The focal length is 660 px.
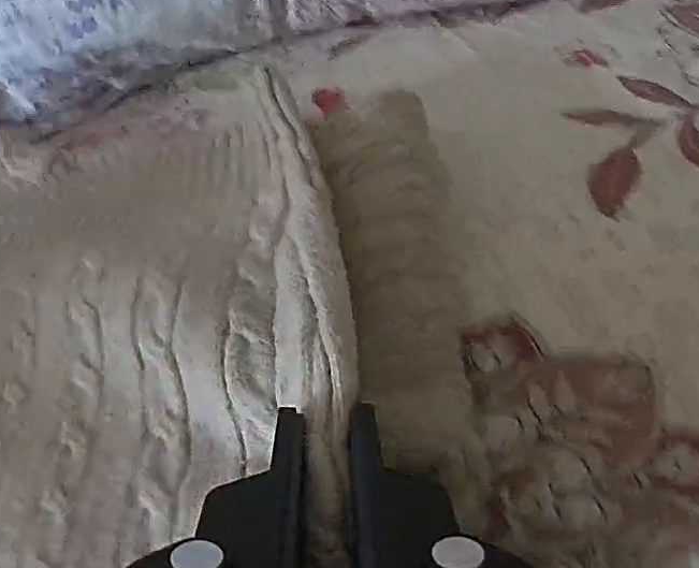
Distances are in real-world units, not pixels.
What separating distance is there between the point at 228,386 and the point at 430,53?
0.675 ft

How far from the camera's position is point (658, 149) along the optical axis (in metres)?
0.226

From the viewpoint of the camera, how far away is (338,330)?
14.7 cm

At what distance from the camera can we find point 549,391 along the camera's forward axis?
17.1 cm

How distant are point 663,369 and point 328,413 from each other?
0.099 metres

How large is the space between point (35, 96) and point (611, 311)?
11.91 inches

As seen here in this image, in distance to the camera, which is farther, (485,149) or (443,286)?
(485,149)

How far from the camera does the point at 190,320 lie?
0.586 feet

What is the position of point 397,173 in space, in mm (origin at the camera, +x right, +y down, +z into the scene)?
(17, -39, 229)

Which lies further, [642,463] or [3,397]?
[3,397]

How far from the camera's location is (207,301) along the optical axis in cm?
18.2

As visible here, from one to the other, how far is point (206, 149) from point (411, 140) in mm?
86

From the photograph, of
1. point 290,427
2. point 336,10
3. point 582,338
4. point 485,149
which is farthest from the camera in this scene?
point 336,10

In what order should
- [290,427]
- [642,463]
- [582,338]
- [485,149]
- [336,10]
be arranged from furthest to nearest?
[336,10] > [485,149] > [582,338] > [642,463] > [290,427]

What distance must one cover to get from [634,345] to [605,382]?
16 mm

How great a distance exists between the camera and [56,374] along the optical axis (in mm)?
182

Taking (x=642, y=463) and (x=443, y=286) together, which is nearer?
(x=642, y=463)

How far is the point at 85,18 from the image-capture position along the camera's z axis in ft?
0.953

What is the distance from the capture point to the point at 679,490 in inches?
5.62

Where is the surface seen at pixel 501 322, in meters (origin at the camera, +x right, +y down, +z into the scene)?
(0.045, 0.012, 0.191)

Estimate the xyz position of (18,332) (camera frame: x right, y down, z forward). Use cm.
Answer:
(-11.0, 1.7, 20.1)

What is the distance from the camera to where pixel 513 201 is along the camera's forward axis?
0.223 m

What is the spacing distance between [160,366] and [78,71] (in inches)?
8.31
